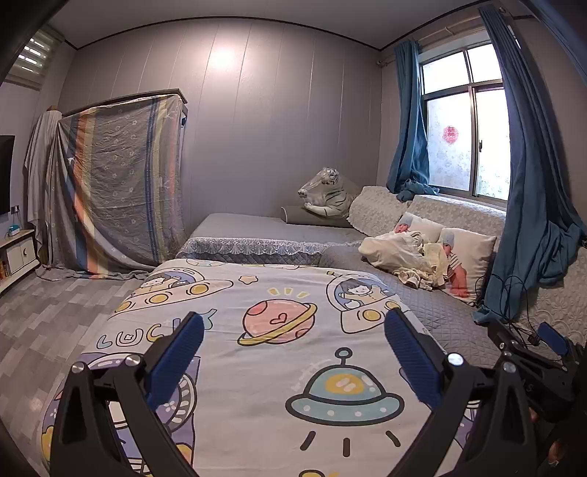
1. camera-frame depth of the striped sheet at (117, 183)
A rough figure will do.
1.5 m
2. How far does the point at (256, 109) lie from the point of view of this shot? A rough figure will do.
2.0 m
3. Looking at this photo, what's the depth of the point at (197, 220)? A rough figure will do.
2.3 m
